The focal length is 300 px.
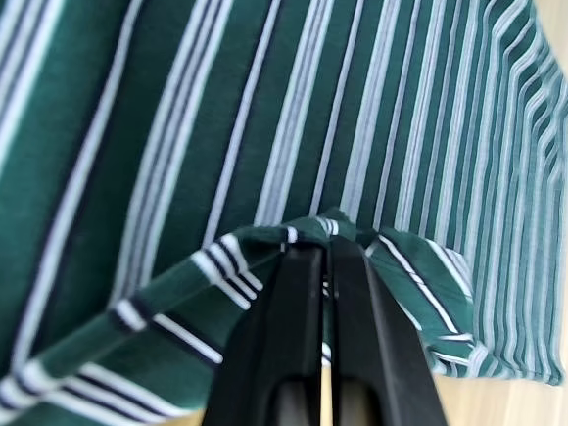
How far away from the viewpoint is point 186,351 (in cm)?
9.8

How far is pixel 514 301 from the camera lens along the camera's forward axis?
24.5 centimetres

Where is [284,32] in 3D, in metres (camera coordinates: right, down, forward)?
(0.000, -0.074, 0.125)

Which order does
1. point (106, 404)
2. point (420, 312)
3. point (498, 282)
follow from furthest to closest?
point (498, 282)
point (420, 312)
point (106, 404)

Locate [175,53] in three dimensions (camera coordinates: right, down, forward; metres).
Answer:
(-0.038, -0.057, 0.109)

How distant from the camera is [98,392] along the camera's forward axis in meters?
0.091

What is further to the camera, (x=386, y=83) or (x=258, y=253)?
(x=386, y=83)

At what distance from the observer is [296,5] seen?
0.420 ft

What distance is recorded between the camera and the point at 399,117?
6.41 inches

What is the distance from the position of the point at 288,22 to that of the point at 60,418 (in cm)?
16.0

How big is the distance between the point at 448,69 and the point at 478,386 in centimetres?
22.2

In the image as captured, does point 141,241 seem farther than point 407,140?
No

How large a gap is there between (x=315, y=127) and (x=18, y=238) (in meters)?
0.111

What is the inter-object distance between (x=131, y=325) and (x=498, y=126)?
0.922 feet

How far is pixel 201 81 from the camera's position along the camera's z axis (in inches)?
4.41

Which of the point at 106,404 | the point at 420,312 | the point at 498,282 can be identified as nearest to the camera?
the point at 106,404

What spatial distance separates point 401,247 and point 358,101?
74 mm

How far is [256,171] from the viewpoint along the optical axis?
0.385ft

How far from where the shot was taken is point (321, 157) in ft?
0.436

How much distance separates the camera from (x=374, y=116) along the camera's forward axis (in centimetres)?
15.2

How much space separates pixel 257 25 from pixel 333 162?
0.205ft

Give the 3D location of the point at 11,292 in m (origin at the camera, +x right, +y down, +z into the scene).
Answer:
(-0.080, 0.023, 0.089)

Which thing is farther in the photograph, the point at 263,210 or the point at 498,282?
the point at 498,282
